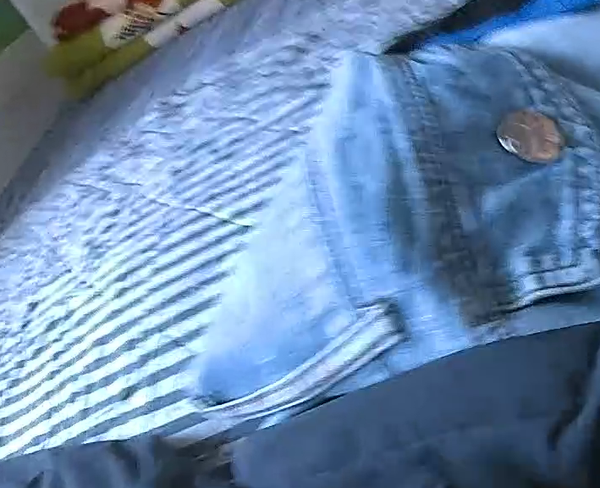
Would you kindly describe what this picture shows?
A blue denim garment lies on striped fabric, with dark material in the foreground and a colourful item at the upper left.
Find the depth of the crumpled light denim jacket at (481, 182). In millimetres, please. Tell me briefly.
The depth is 140mm.
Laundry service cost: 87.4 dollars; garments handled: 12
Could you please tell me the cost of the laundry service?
The laundry service cost is 87.4 dollars.
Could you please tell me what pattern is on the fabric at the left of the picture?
Stripes
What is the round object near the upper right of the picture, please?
A metal button
